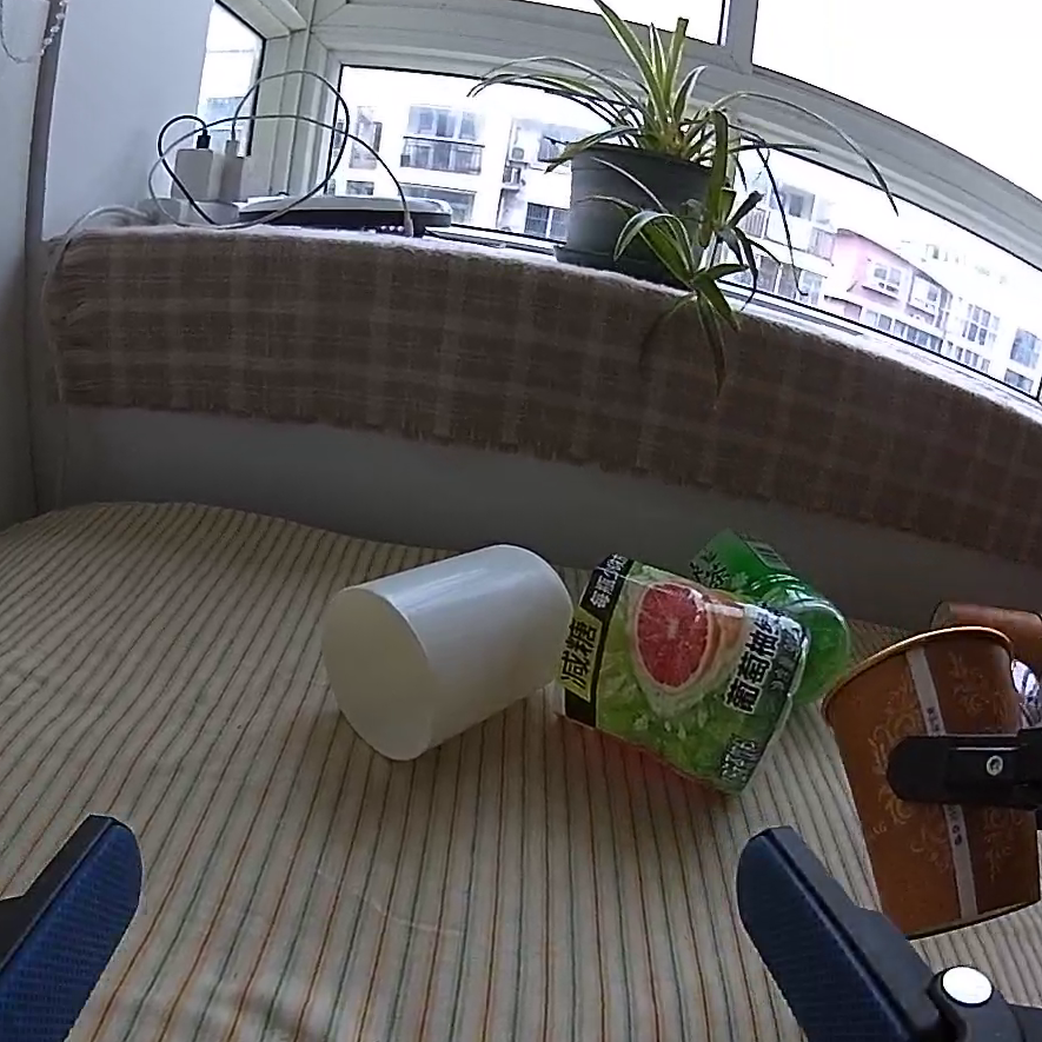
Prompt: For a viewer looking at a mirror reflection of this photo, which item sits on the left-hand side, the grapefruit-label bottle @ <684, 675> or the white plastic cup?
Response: The grapefruit-label bottle.

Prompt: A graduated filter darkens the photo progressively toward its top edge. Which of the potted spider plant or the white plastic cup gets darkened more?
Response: The potted spider plant.

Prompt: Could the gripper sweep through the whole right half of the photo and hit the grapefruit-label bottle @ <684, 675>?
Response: Yes.

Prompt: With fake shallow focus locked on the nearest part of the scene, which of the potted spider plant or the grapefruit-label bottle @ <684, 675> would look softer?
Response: The potted spider plant.

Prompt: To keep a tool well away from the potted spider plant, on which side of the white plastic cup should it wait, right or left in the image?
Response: Left.

